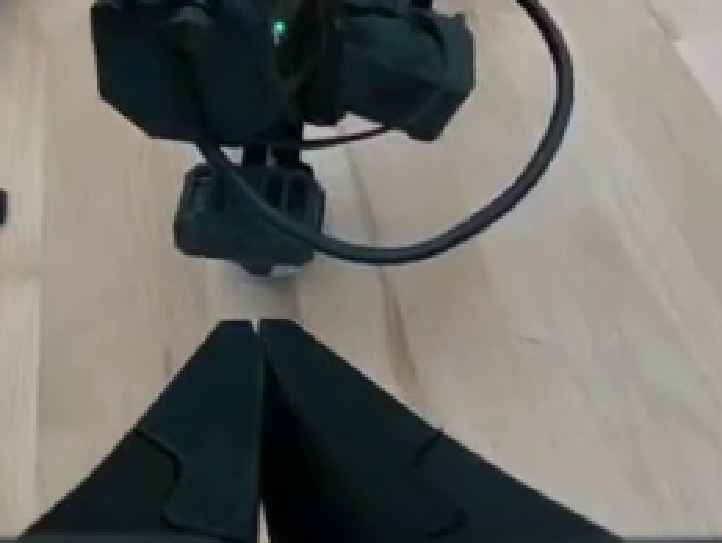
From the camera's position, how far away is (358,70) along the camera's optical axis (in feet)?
1.197

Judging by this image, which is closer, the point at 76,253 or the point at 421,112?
the point at 421,112

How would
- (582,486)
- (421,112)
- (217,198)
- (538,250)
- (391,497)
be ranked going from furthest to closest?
(538,250)
(582,486)
(421,112)
(217,198)
(391,497)

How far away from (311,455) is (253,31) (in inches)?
7.87

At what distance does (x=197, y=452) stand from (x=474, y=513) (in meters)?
0.021

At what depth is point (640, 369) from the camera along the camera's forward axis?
436 mm

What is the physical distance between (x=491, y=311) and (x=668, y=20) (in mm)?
225

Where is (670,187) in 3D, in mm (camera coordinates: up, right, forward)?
(44, 151, 491)

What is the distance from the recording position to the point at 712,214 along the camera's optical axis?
1.575ft

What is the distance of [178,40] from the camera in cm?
25.4

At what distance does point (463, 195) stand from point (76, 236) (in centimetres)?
21.6

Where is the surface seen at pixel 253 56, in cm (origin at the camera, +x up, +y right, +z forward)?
(6.4, -3.2, 26.2)

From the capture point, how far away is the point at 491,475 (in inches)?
2.83

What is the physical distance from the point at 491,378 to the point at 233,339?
34.9 centimetres

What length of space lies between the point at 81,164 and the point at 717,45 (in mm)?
371

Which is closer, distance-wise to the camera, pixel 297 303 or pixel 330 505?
pixel 330 505

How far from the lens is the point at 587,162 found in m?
0.504

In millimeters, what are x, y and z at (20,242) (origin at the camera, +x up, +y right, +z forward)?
(16, -198, 496)

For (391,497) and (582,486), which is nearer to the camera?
(391,497)

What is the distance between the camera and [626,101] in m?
0.525

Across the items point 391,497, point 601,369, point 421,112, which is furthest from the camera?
point 601,369

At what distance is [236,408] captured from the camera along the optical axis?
3.11 inches

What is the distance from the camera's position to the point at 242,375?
87 mm
